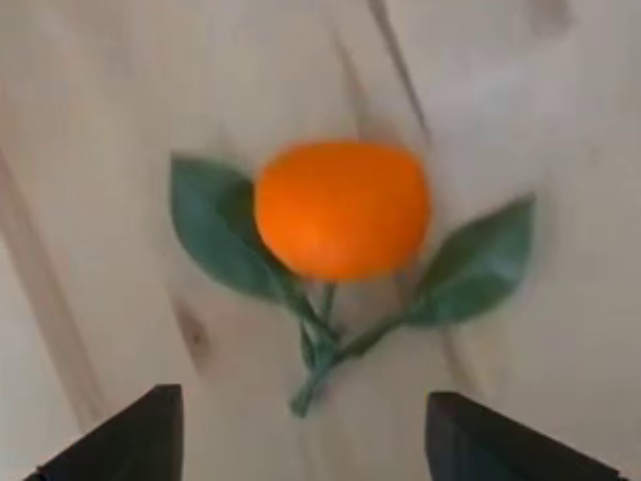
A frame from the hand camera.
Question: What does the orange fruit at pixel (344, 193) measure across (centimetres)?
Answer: 4.1 centimetres

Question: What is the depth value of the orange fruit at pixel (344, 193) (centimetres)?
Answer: 15.7 centimetres

